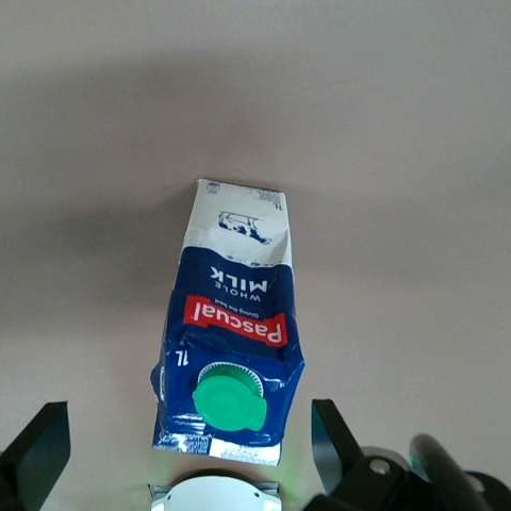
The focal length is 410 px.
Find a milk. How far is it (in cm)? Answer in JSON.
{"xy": [232, 341], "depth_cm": 20.3}
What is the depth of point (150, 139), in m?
0.336
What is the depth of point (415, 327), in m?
0.427
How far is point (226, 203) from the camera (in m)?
0.312
